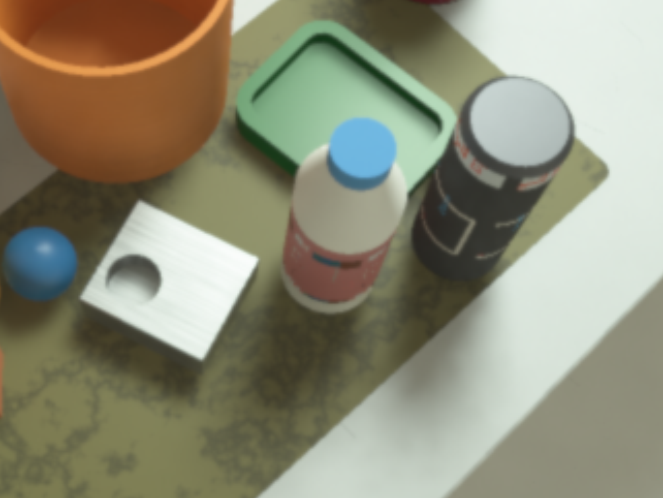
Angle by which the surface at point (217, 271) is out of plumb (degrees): 90 deg
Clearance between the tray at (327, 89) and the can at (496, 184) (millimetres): 10 millimetres
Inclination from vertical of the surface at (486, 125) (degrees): 90 deg
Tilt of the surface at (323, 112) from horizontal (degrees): 0 deg
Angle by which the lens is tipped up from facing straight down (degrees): 24 deg
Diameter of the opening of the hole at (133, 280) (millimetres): 30 millimetres
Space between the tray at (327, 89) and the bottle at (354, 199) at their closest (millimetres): 4 millimetres
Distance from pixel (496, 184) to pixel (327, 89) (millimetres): 173 millimetres
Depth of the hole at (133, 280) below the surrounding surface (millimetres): 16 millimetres
